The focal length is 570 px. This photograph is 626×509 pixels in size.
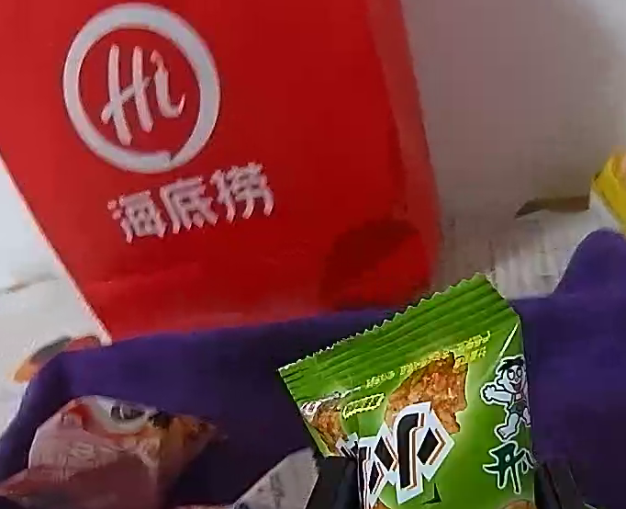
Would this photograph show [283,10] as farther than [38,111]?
No

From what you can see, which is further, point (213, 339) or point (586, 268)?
point (213, 339)

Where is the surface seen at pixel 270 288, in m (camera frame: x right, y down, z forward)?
(-0.024, 0.018, 0.314)

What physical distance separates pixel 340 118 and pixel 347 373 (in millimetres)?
161

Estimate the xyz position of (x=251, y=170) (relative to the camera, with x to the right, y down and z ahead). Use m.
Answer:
(-0.030, -0.040, 0.268)

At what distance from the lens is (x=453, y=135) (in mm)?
363

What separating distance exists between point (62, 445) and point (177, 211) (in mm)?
133

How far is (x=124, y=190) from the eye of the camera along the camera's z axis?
28.9 centimetres

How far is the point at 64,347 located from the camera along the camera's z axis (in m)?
0.392

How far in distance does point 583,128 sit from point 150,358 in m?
0.301

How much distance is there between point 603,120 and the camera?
1.087 feet

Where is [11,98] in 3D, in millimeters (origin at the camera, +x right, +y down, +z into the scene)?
(-166, -86, 266)

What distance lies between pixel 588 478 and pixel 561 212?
210mm

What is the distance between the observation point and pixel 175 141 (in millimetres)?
265

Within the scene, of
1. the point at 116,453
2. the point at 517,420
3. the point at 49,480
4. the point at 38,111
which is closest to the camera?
the point at 517,420

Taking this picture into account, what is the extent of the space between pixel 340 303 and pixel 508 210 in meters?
0.139

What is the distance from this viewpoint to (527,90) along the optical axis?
33.4 centimetres

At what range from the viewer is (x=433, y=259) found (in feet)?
1.013

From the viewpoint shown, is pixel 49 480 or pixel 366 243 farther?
pixel 366 243

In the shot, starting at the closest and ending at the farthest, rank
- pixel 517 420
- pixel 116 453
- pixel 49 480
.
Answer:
pixel 517 420, pixel 49 480, pixel 116 453

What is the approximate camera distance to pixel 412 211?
27.9 cm

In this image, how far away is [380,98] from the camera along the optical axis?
0.783ft

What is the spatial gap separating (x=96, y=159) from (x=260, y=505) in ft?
0.626
